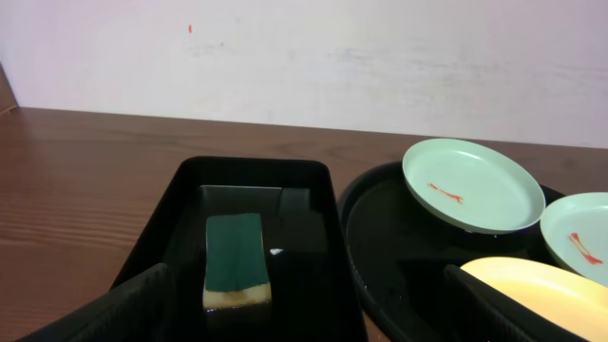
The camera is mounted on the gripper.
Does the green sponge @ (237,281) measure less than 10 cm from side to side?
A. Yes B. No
A
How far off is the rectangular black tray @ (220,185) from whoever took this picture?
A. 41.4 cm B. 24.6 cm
A
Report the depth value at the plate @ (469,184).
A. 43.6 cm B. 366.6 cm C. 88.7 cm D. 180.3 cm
A
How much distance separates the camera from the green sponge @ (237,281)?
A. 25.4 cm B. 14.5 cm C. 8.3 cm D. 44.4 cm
A
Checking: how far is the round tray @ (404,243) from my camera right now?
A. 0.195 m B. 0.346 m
B
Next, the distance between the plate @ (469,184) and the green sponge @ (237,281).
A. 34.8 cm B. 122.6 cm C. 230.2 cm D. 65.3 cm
A
